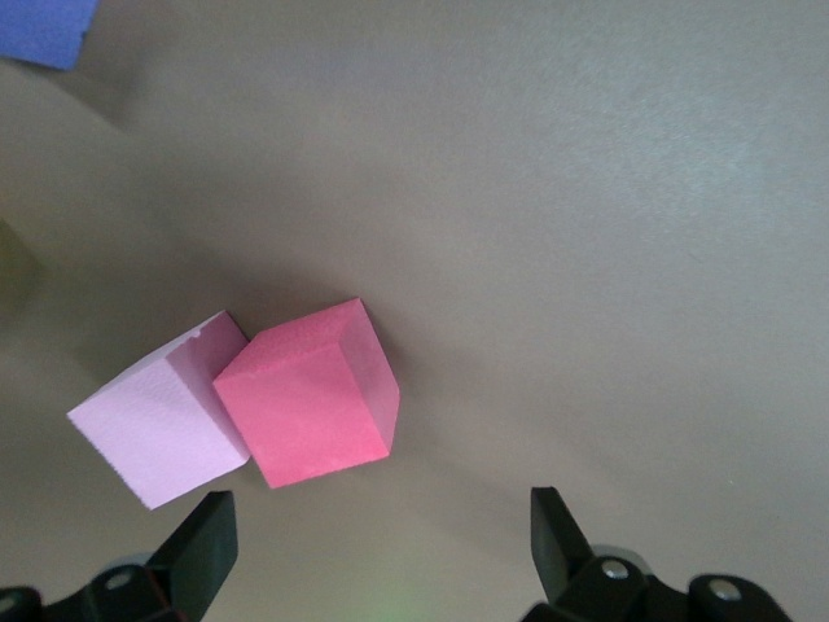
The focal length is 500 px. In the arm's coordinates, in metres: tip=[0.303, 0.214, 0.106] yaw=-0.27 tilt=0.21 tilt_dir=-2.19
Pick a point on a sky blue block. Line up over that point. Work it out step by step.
Sky blue block: at (42, 31)
Spot straight below the gripper: (410, 359)
Offset right in the image ≈ -0.151 m
Offset up in the image ≈ 0.155 m
Image right, in the arm's axes = (cos(yaw), sin(yaw)) = (cos(-0.27), sin(-0.27)) = (0.964, -0.267)
Image up, in the arm's axes = (-sin(yaw), cos(yaw)) = (0.267, 0.964)
Move = offset right × image right + offset up × image up = -0.151 × (0.964, -0.267) + 0.155 × (0.267, 0.964) = (-0.104, 0.190) m
Goal = tip + move = (0.303, 0.214) + (-0.104, 0.190) = (0.199, 0.404) m
Length of the move = √((-0.104)² + 0.190²) = 0.217 m
Lined up before moving (within 0.02 m)? 0.217 ≥ 0.02, so no
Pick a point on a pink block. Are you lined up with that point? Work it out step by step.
Pink block: at (308, 394)
Spot straight below the gripper: (410, 359)
Offset right in the image ≈ -0.039 m
Offset up in the image ≈ 0.008 m, after correcting for the viewing angle (in raw pixels, the point is below the landing spot)
Image right, in the arm's axes = (cos(yaw), sin(yaw)) = (cos(-0.27), sin(-0.27)) = (0.964, -0.267)
Image up, in the arm's axes = (-sin(yaw), cos(yaw)) = (0.267, 0.964)
Move = offset right × image right + offset up × image up = -0.039 × (0.964, -0.267) + 0.008 × (0.267, 0.964) = (-0.035, 0.018) m
Goal = tip + move = (0.303, 0.214) + (-0.035, 0.018) = (0.268, 0.232) m
Length of the move = √((-0.035)² + 0.018²) = 0.039 m
Lined up (within 0.02 m)? 0.039 ≥ 0.02, so no
